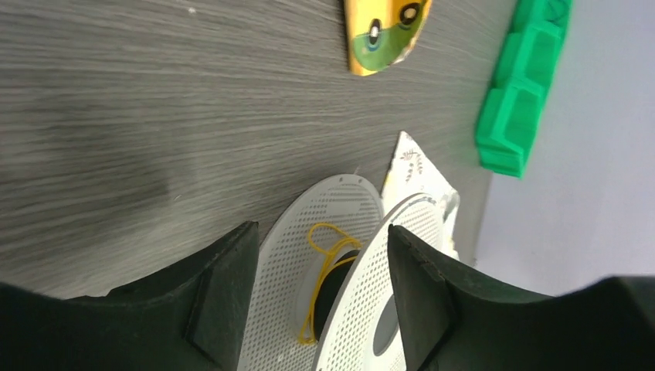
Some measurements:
Which sits further from the lens, the spot at pixel (501,129) or the spot at pixel (106,35)?
the spot at pixel (501,129)
Estimate, in the real 3D scene, the distance from the spot at pixel (501,129) to the spot at pixel (106,35). Give it in mm. A rough figure will do.
584mm
distance from camera to the spot at pixel (60,100) in mm? A rough figure will do.
112mm
